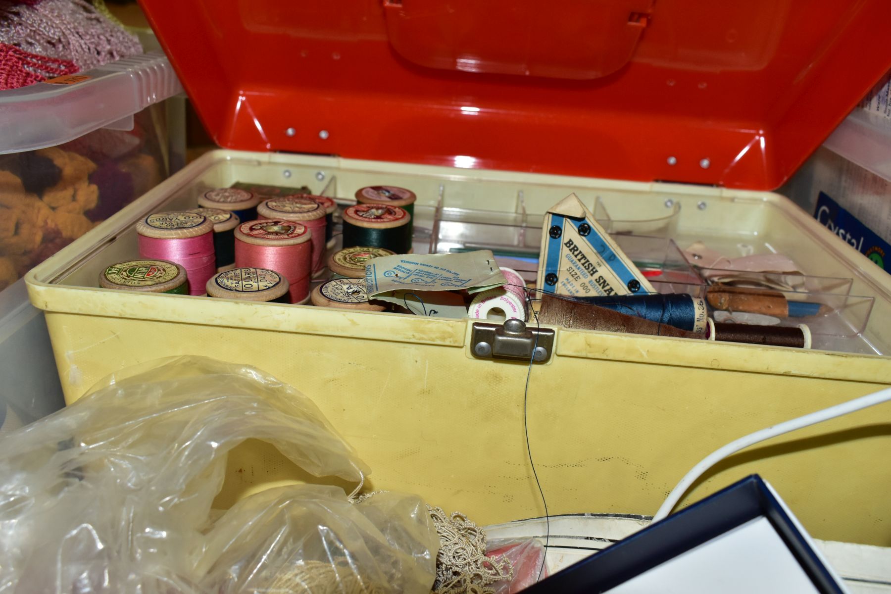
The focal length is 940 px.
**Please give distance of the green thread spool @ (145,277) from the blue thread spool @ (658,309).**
I get 7.2 in.

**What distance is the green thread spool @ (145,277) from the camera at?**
It's about 12.9 in away.

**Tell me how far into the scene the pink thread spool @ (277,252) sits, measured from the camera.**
It's 14.3 in away.

